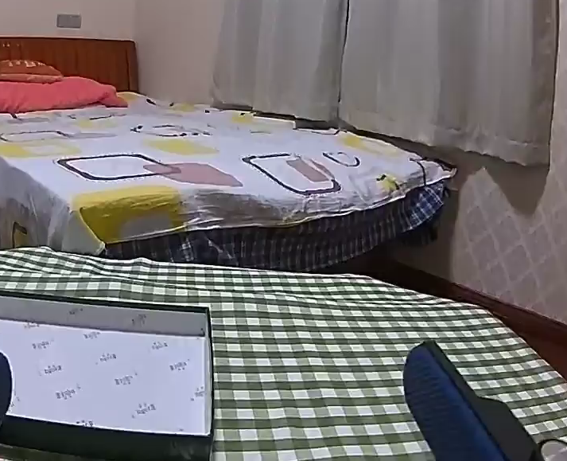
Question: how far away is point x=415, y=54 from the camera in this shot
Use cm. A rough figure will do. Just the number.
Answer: 172

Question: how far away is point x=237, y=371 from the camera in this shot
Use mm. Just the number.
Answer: 484

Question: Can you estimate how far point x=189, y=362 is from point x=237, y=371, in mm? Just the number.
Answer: 50

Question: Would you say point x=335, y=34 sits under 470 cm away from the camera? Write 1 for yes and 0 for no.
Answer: 1

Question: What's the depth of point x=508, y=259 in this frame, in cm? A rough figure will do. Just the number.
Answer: 171

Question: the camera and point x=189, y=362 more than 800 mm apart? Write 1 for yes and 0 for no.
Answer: 0

